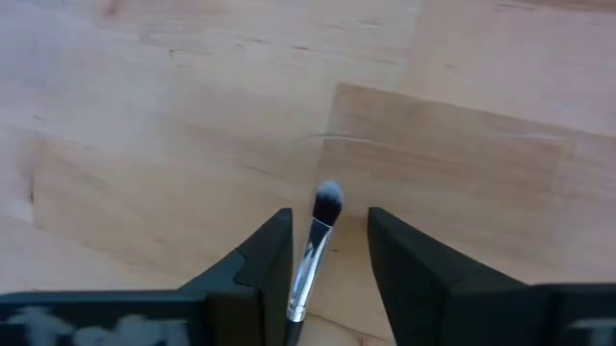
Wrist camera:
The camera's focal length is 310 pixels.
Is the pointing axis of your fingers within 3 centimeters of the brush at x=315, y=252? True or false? true
